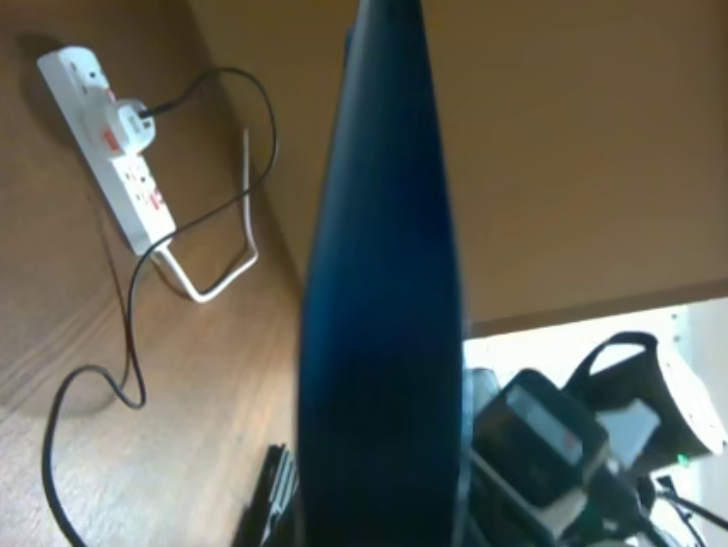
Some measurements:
Input: Depth of the point at (576,455) from the viewer? Use inches.
Output: That's 7.4 in.
Input: the depth at the point at (273,148)? Use inches.
Output: 37.8 in, roughly.
Input: Depth reading at the point at (50,338)? Use inches.
Output: That's 18.1 in.
